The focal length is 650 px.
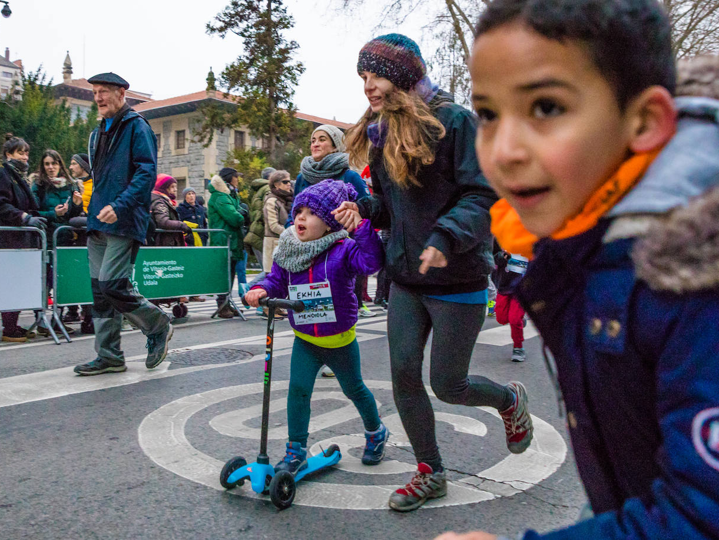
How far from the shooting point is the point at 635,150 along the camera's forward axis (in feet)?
2.79

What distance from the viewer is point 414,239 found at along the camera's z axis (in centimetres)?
276

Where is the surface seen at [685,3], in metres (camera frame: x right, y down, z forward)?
(7.74, -6.31, 15.37)

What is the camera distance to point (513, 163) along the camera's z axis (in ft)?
2.91

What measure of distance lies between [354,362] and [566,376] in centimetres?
233

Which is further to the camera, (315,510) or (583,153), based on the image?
(315,510)

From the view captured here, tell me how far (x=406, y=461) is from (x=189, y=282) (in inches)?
242

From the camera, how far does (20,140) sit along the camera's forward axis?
7.83 m

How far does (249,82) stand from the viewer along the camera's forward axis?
27.1 metres

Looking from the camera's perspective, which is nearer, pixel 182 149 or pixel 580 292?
pixel 580 292

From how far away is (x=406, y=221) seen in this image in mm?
2788

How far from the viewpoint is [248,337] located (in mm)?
7402

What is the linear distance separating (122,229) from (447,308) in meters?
3.40

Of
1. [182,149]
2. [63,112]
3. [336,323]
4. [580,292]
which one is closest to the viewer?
[580,292]

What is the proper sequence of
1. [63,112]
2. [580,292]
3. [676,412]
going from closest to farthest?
[676,412], [580,292], [63,112]

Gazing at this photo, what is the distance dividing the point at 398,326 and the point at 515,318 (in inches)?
141

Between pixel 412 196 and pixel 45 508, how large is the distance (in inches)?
81.3

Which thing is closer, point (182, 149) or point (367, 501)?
point (367, 501)

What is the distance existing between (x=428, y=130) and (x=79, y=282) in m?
6.17

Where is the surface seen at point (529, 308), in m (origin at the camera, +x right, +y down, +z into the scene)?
(0.27, 0.06, 1.04)

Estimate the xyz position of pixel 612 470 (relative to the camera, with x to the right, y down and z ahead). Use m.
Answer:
(0.39, 0.31, 1.01)

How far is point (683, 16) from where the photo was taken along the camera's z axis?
15.3 meters

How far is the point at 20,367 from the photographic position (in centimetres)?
569
